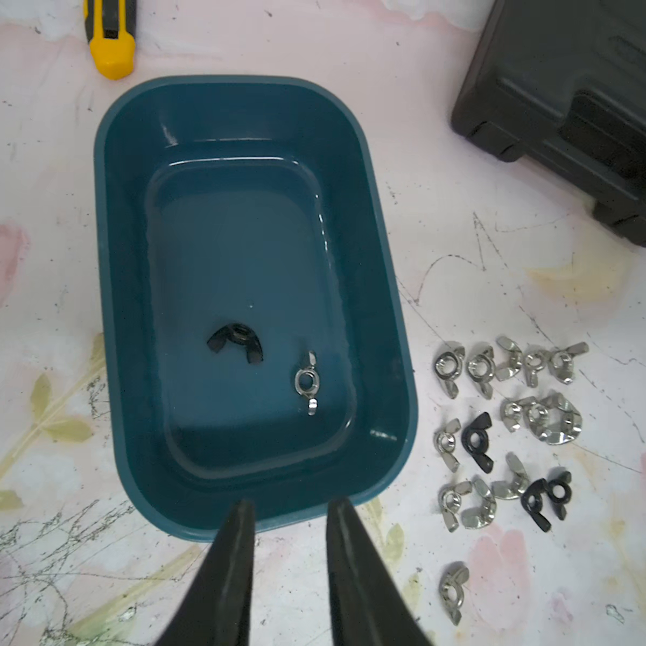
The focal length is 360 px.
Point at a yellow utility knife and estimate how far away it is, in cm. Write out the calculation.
Pixel: (102, 34)
Opposite edges: (88, 39), (134, 39)
Size in the image = 134 - 88 = 46 px
True size ≈ 3.3 cm
Depth = focal length · true size / size in the image = 360 · 3.3 / 46 = 25.8 cm
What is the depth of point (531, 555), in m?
0.28
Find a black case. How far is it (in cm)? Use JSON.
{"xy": [604, 88], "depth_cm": 28.7}
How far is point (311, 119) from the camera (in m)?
0.26
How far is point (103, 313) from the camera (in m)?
0.18
